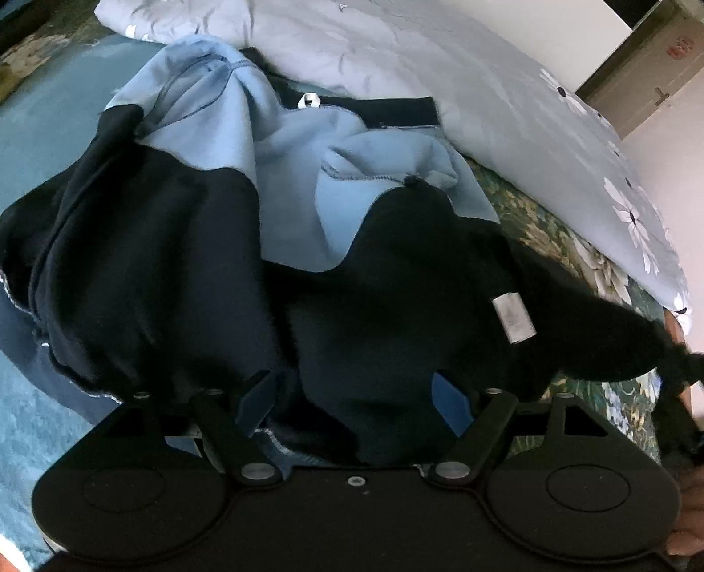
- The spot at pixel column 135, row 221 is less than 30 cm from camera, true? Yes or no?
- Yes.
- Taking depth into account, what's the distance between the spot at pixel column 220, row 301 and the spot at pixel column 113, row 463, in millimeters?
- 151 mm.
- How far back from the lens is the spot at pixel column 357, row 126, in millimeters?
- 366 mm.
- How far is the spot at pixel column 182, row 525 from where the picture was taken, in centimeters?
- 3.9 cm.
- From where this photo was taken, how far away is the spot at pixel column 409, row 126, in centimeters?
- 39.2 cm.
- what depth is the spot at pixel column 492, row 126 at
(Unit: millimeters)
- 425 mm.
